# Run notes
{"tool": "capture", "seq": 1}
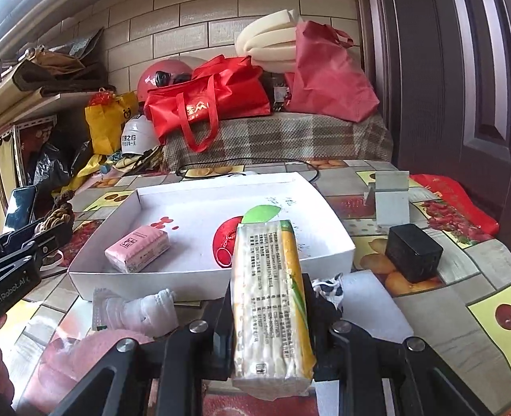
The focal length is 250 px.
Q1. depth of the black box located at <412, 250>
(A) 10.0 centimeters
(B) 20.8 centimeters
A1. B

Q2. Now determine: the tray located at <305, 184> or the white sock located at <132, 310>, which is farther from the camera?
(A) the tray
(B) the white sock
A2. A

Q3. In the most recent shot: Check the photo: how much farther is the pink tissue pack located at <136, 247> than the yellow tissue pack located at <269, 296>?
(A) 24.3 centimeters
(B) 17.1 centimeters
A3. B

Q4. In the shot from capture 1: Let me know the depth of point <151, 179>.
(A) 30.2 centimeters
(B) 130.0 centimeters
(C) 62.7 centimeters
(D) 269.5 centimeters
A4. C

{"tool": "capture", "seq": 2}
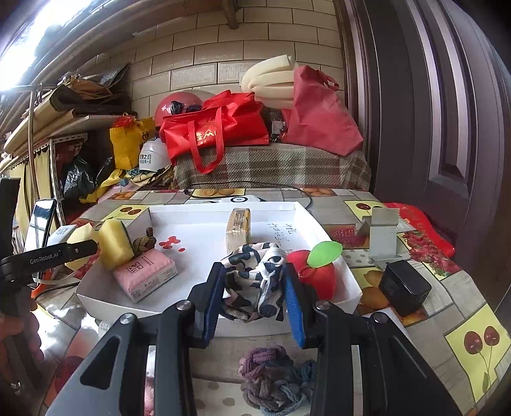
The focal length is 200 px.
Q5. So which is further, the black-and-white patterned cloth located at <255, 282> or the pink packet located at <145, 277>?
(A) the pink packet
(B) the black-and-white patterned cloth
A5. A

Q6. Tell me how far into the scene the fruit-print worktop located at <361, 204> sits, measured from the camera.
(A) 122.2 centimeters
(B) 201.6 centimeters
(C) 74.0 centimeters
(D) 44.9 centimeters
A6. D

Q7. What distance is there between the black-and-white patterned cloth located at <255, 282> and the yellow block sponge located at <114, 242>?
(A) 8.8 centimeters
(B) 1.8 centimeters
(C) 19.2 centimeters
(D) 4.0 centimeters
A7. C

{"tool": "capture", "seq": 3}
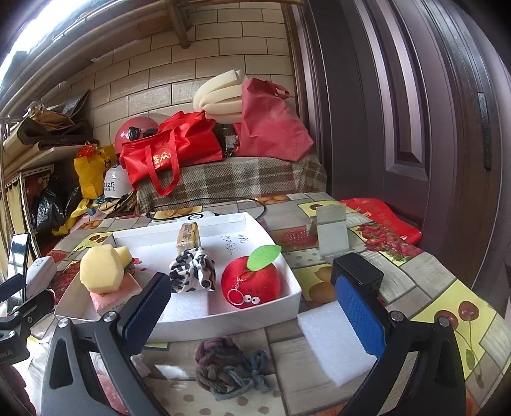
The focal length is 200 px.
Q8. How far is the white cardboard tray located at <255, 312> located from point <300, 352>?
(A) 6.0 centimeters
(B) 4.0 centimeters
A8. A

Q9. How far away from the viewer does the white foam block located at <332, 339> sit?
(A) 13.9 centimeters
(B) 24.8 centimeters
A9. A

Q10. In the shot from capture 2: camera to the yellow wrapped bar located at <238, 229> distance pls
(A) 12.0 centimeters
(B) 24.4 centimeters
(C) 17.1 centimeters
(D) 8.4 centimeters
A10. B

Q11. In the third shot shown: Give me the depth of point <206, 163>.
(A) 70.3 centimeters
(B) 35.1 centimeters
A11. A

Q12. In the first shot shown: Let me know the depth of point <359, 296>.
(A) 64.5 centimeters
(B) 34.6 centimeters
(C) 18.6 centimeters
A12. C

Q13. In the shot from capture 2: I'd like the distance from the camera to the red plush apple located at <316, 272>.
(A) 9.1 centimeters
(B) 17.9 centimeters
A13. B

